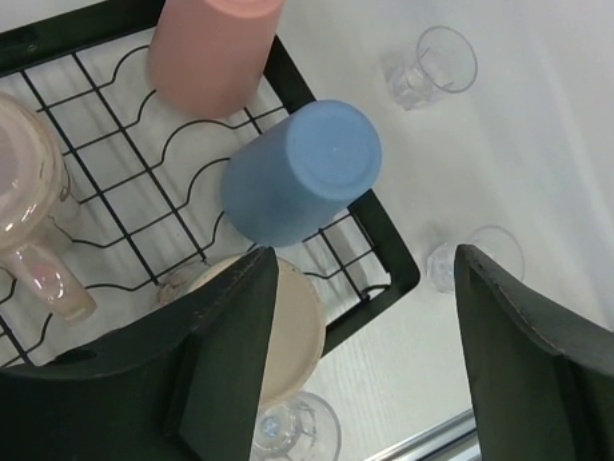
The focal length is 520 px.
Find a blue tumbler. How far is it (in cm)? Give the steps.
Position in the image: (302, 171)
Endpoints: (271, 129), (332, 217)
Apparent size = √((332 - 271)² + (217 - 129)²) = 107 px
Physical size ≈ 6.4 cm
Distance = focal length × physical size / apparent size = 520 × 6.4 / 107 = 31.1 cm
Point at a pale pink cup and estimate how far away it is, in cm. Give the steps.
Position in the image: (210, 50)
Endpoints: (165, 4), (272, 40)
Apparent size = √((272 - 165)² + (40 - 4)²) = 113 px
Physical size ≈ 6.8 cm
Distance = focal length × physical size / apparent size = 520 × 6.8 / 113 = 31.3 cm
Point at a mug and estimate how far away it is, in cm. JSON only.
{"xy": [2, 203], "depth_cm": 23.8}
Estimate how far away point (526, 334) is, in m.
0.083
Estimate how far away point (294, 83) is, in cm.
40.7
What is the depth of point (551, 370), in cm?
7.1
